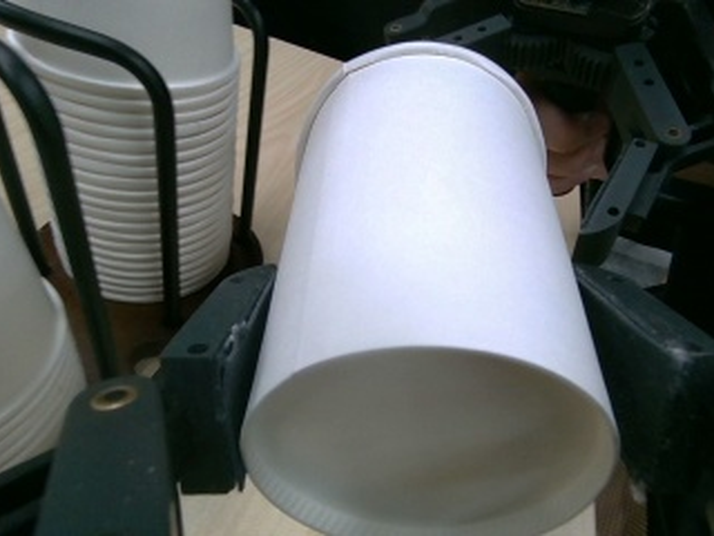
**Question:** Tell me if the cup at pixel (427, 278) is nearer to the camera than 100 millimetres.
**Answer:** Yes

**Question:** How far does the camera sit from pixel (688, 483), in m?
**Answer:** 0.066 metres

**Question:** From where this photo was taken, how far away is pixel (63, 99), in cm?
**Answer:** 15.5 centimetres

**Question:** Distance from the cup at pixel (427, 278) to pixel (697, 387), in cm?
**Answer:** 3.8 centimetres

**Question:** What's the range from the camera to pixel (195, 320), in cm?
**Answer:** 7.7 centimetres

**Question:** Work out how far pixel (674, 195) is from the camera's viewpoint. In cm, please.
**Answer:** 35.6 centimetres

